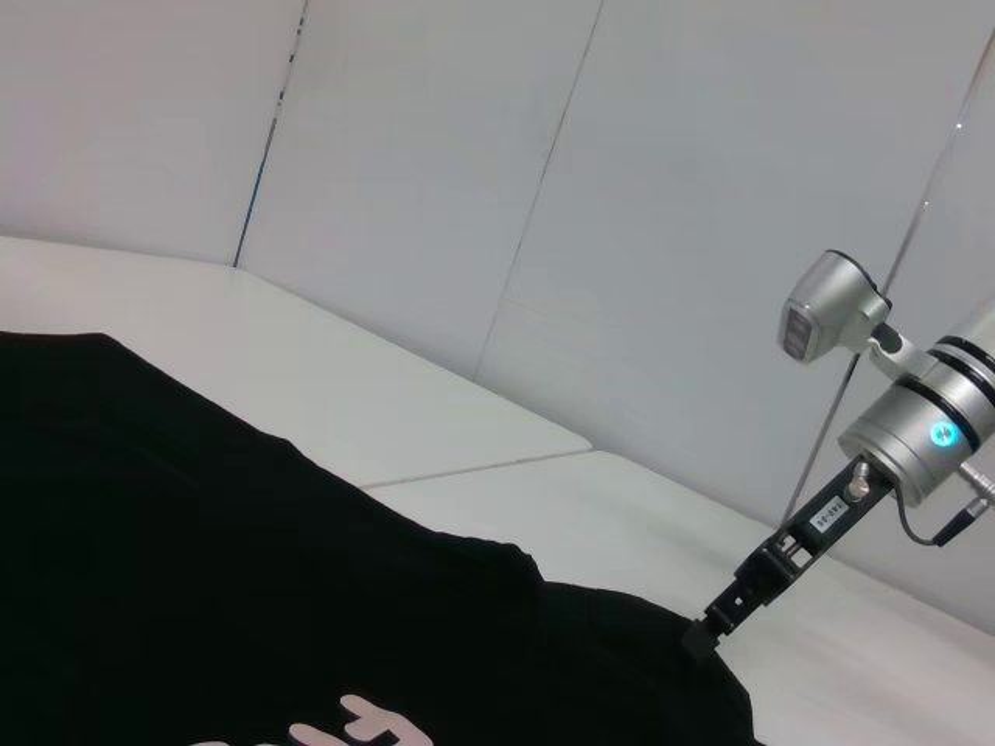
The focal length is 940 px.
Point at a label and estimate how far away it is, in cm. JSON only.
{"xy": [827, 516], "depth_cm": 52.1}
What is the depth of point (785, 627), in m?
0.671
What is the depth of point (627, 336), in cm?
97.4
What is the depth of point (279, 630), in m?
0.443
